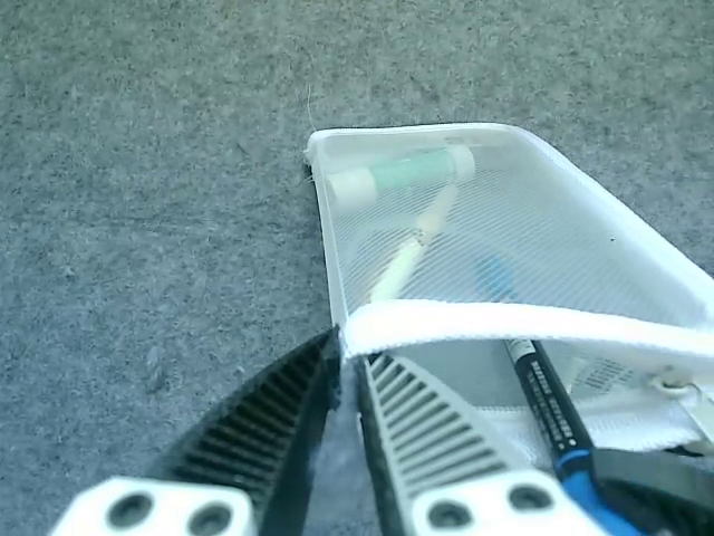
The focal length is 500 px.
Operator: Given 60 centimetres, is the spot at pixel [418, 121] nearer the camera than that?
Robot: Yep.
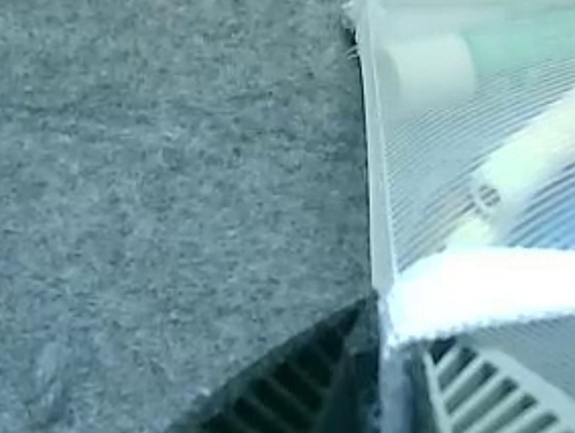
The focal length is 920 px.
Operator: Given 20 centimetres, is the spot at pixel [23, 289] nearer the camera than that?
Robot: Nope.
